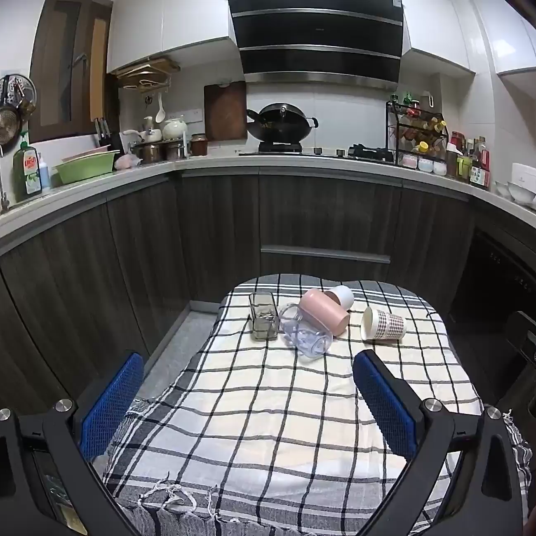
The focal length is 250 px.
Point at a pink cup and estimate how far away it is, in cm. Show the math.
Pixel: (316, 304)
Edges: (304, 294), (346, 327)
Apparent size = sqrt((346 - 304)^2 + (327 - 294)^2) = 53 px
Actual size ≈ 11.9 cm
Distance = focal length * actual size / apparent size = 250 * 11.9 / 53 = 56.1 cm
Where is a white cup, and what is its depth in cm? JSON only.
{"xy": [378, 324], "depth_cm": 47.1}
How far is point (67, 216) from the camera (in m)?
0.52
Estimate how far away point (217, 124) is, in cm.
136.2
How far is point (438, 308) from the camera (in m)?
1.03
